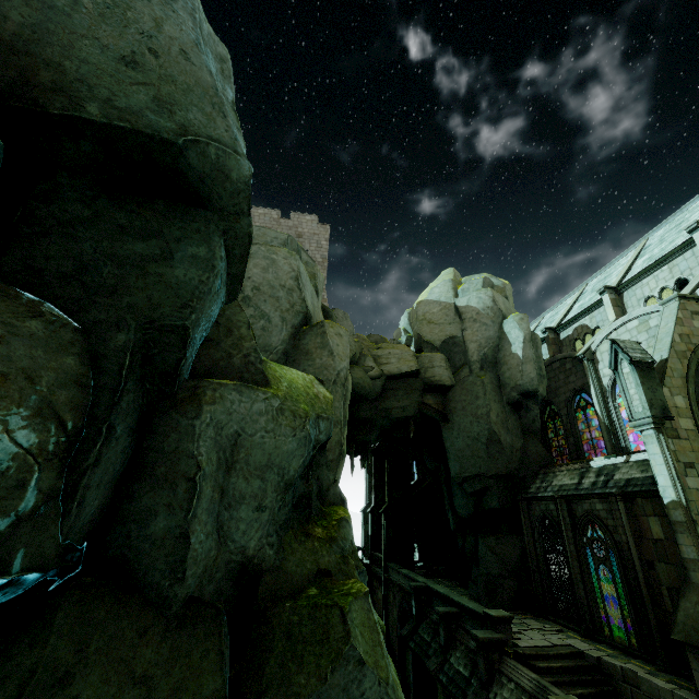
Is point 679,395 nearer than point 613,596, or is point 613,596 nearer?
point 679,395

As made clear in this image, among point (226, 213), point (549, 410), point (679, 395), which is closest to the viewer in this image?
point (226, 213)

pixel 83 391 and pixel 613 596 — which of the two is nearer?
pixel 83 391

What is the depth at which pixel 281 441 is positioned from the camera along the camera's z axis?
19.3 ft

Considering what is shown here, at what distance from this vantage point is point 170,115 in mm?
4402

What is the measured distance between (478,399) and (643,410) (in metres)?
9.21

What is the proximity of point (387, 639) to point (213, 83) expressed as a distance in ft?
118

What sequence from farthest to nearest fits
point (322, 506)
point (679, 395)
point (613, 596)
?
point (613, 596) → point (679, 395) → point (322, 506)

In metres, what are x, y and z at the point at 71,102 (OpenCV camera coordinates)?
(-3.02, -2.69, 3.80)

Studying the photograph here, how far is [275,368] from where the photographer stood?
7.29 meters

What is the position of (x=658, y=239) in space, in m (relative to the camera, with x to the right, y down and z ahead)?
(21.85, -7.77, 24.75)

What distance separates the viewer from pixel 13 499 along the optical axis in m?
3.10

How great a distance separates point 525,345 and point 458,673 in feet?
56.7

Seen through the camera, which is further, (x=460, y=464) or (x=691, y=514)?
(x=460, y=464)

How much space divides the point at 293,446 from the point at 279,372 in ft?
5.71

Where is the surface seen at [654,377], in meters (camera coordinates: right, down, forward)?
(11.85, 1.08, 13.57)

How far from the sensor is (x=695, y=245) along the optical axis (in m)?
19.3

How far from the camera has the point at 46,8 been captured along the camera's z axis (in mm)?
3820

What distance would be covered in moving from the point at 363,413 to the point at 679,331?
15.6 meters

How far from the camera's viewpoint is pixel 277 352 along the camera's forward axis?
36.2ft

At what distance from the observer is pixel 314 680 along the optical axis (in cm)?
418

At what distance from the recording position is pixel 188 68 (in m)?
4.68

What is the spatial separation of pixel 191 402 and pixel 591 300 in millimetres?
31001
